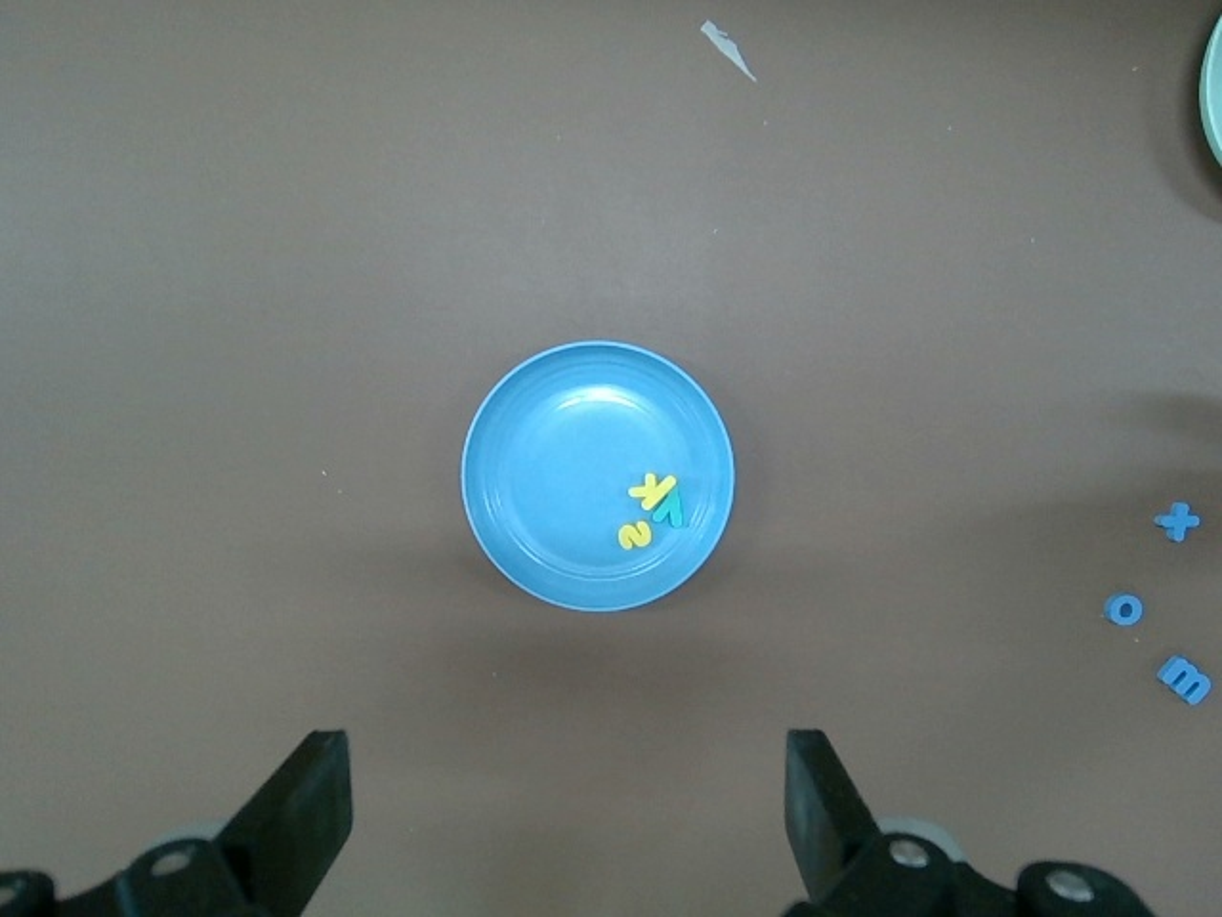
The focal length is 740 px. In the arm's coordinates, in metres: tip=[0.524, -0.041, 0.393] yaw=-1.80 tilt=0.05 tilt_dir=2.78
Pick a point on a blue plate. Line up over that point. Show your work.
Blue plate: pixel (596, 457)
Spot straight below the gripper: (607, 477)
Offset right in the image ~ -0.008 m
Offset up in the image ~ 0.016 m
Image right, in the arm's axes = (cos(yaw), sin(yaw)) = (cos(-1.80), sin(-1.80)) = (-0.227, -0.974)
Image up, in the arm's axes = (-sin(yaw), cos(yaw)) = (0.974, -0.227)
Move = offset right * image right + offset up * image up = -0.008 * (-0.227, -0.974) + 0.016 * (0.974, -0.227) = (0.017, 0.004) m
New position = tip + move = (0.524, -0.041) + (0.017, 0.004) = (0.541, -0.037) m
Distance to move = sqrt(0.017**2 + 0.004**2) = 0.017 m
Lined up before moving (within 0.02 m)? 0.017 < 0.02, so yes
